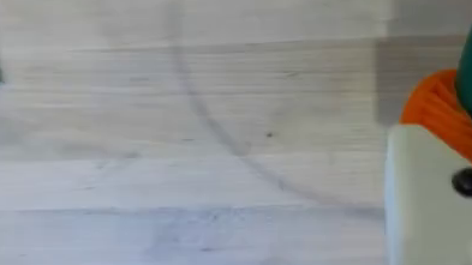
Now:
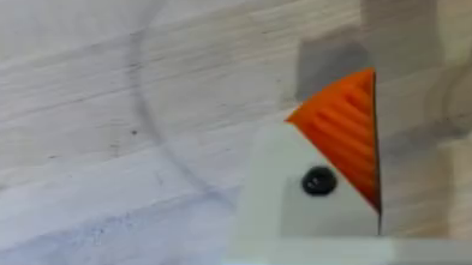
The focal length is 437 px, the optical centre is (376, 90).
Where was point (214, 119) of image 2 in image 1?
[349, 141]
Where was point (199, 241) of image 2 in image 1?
[304, 252]
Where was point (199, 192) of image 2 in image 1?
[316, 207]
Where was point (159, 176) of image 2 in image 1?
[282, 182]
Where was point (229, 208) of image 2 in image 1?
[341, 228]
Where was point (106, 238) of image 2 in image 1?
[218, 226]
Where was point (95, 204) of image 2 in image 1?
[216, 192]
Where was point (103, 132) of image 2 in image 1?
[240, 127]
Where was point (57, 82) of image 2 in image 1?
[208, 68]
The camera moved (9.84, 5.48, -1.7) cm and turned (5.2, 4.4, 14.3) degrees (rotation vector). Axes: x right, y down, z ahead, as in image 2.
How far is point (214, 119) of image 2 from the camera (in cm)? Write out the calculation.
Same point in image 1: (349, 141)
Lens distortion: small
Corrected for the turn = (349, 141) rotated by (-5.2, -4.4, -14.3) degrees = (334, 191)
Parallax in x = 334 - 214 = 120 px
Pixels from centre = 334 - 376 = -42 px
Depth = (focal length * move right - pixels from centre * move ahead) / parallax = (437 * 9.84 - (-42) * (-1.7)) / 120 = (4300.08 - 71.4) / 120 = 4228.68 / 120 = 35.2 cm
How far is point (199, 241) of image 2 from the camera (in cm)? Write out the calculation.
Same point in image 1: (304, 252)
Lens distortion: small
Corrected for the turn = (304, 252) rotated by (-5.2, -4.4, -14.3) degrees = (316, 319)
Parallax in x = 316 - 199 = 117 px
Pixels from centre = 316 - 376 = -60 px
Depth = (focal length * move right - pixels from centre * move ahead) / parallax = (437 * 9.84 - (-60) * (-1.7)) / 117 = (4300.08 - 102) / 117 = 4198.08 / 117 = 35.9 cm
